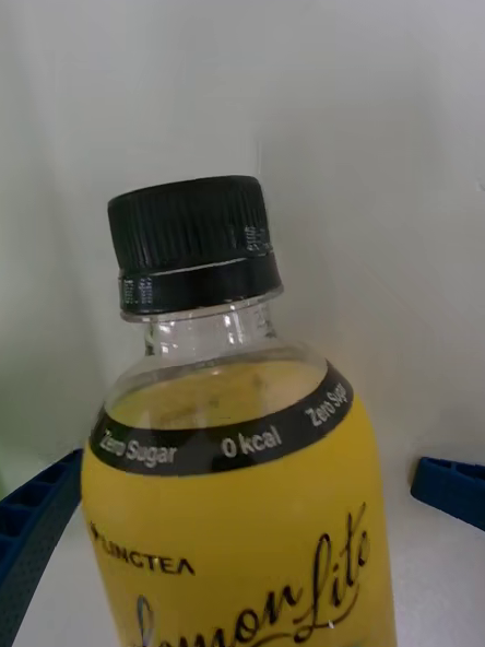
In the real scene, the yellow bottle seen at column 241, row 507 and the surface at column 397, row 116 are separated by 0.095 m, point to point.
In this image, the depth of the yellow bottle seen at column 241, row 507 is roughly 0.065 m.
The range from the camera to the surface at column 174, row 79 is 0.109 m.
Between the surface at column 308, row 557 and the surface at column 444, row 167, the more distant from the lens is the surface at column 444, row 167.
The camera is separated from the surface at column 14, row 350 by 0.134 m.
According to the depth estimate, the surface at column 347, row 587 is 0.072 m from the camera.
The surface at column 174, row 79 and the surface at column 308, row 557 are 0.111 m apart.
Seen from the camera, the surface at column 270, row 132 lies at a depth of 0.108 m.
